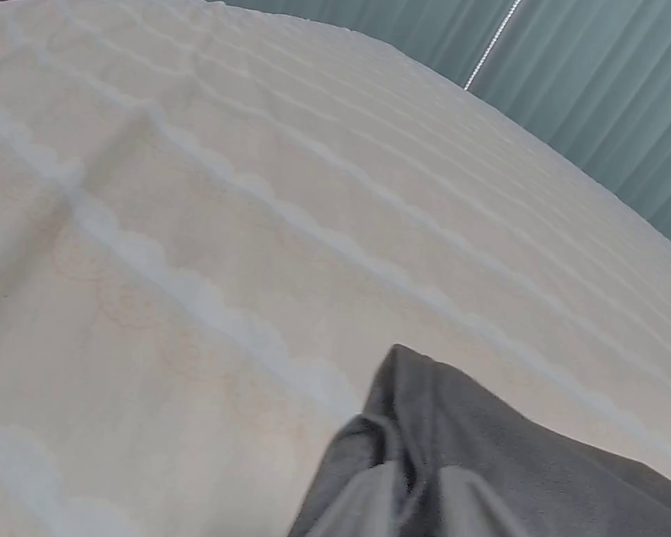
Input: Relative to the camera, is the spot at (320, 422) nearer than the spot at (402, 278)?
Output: Yes
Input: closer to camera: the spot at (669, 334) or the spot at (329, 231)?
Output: The spot at (329, 231)
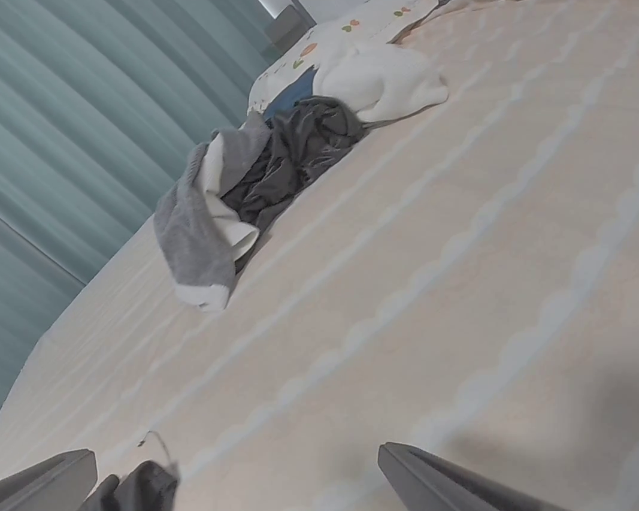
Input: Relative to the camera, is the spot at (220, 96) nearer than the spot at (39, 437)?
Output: No
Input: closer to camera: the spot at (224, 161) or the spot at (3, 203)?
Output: The spot at (224, 161)
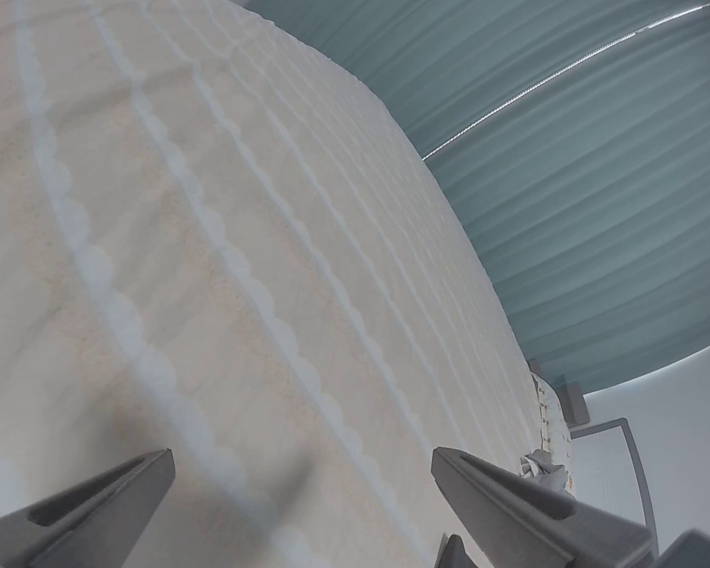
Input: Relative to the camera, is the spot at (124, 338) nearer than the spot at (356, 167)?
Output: Yes
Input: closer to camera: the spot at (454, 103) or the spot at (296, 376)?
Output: The spot at (296, 376)
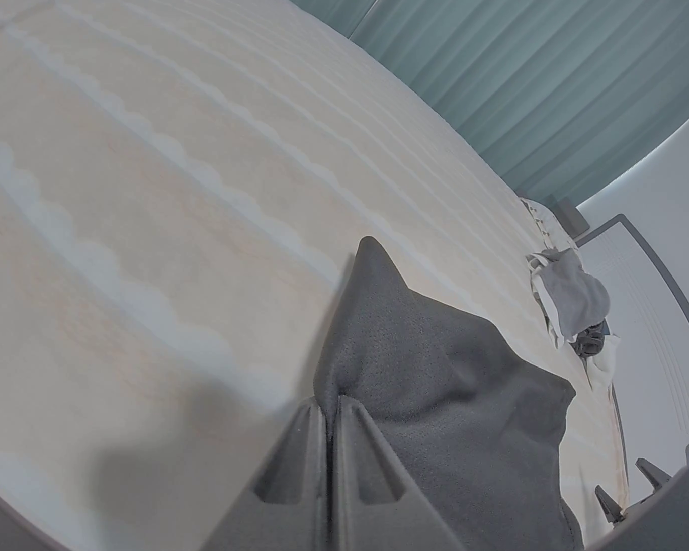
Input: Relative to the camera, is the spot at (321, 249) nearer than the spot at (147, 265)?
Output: No
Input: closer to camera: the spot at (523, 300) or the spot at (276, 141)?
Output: The spot at (276, 141)
